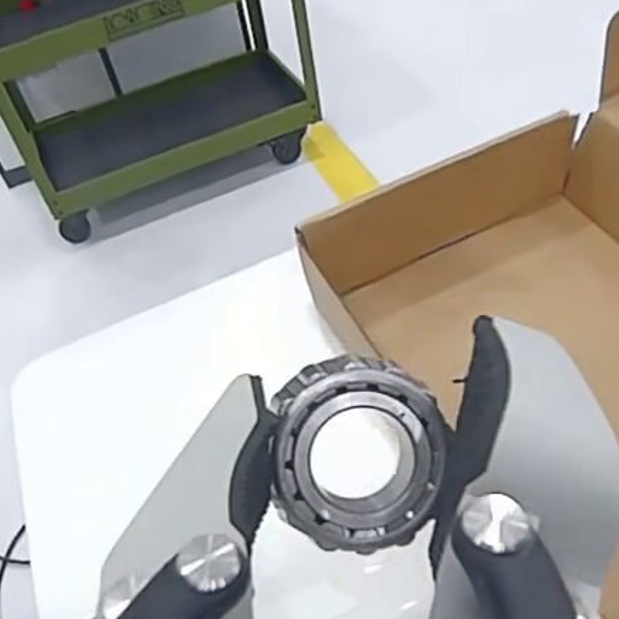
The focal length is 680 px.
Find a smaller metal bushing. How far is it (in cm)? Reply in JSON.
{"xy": [385, 517], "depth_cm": 11.6}
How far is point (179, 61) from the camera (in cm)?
166.7
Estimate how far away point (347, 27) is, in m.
1.928
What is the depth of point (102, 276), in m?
1.470
